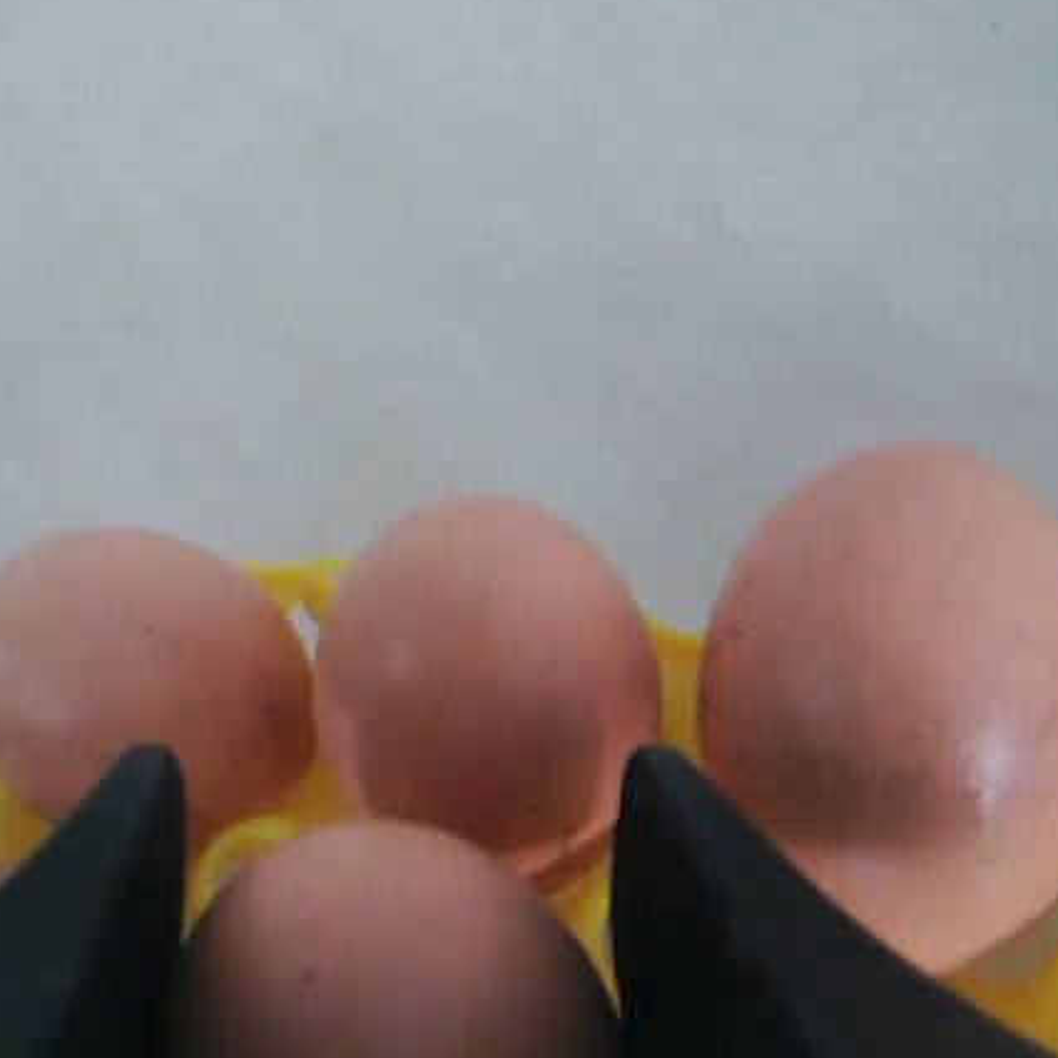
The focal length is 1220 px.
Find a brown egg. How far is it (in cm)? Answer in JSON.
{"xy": [382, 997], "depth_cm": 9.3}
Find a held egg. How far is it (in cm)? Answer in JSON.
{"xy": [481, 660], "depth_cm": 13.4}
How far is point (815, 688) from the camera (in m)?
0.123
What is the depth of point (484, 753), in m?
0.133
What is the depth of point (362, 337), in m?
0.272
